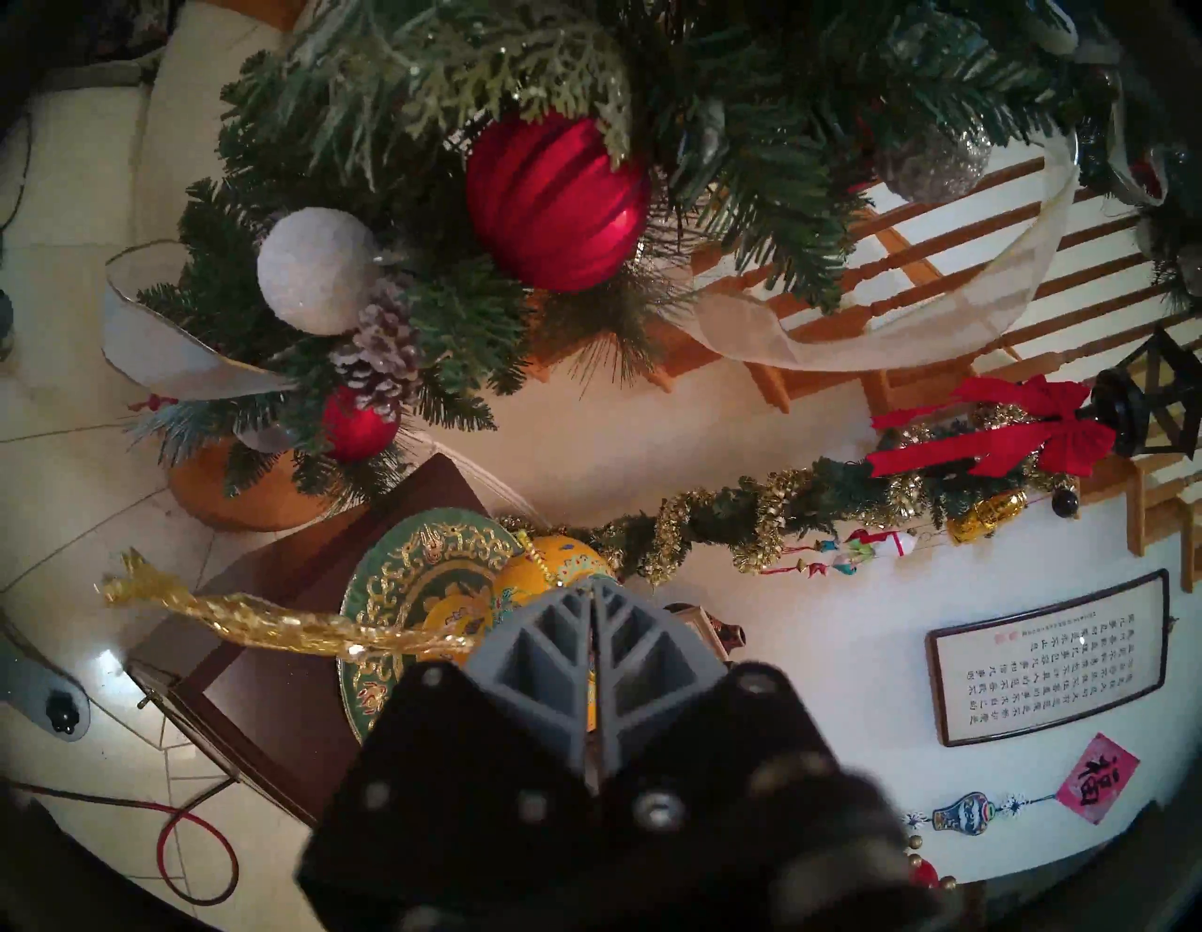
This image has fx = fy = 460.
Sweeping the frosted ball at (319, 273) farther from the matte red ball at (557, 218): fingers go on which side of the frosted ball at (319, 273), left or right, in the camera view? right
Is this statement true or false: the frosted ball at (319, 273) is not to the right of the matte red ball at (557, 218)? true
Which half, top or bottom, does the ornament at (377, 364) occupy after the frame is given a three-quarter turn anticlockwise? top
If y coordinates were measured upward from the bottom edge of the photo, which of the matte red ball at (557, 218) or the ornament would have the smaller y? the ornament
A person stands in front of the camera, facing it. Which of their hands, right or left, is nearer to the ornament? right
